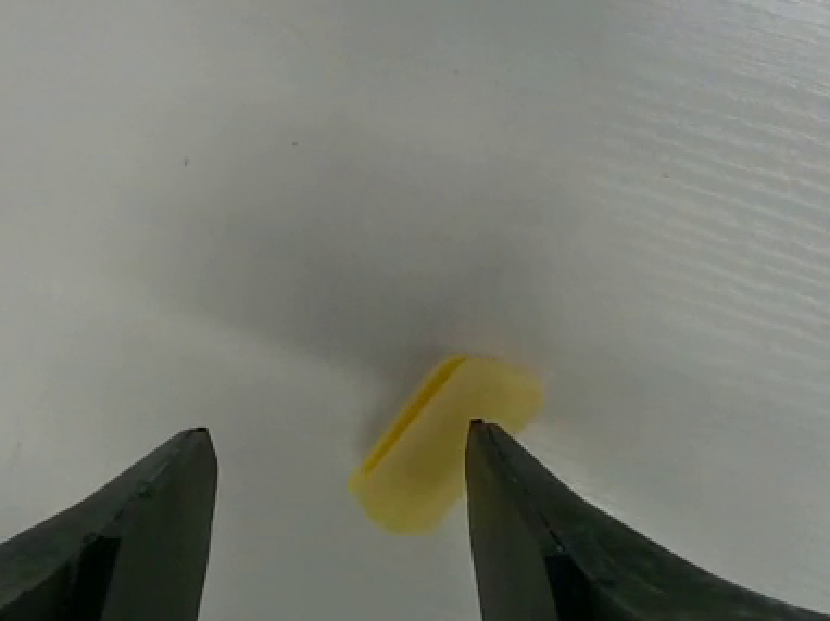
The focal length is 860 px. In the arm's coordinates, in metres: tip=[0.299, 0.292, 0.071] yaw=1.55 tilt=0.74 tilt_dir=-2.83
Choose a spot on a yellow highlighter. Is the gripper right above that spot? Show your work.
Yellow highlighter: pixel (411, 478)
Spot straight below the gripper: (401, 385)
Offset right in the picture ≈ 0.002 m
Offset up in the picture ≈ -0.020 m
Picture right, in the arm's axes = (cos(yaw), sin(yaw)) = (cos(1.55), sin(1.55)) = (0.021, 1.000)
Picture up, in the arm's axes = (-sin(yaw), cos(yaw)) = (-1.000, 0.021)
Move = offset right × picture right + offset up × picture up = 0.002 × (0.021, 1.000) + (-0.020) × (-1.000, 0.021) = (0.020, 0.002) m
New position = tip + move = (0.299, 0.292) + (0.020, 0.002) = (0.319, 0.294) m
Length of the move = √(0.020² + 0.002²) = 0.02010 m
Lined up (within 0.02 m)? 0.02010 ≥ 0.02, so no
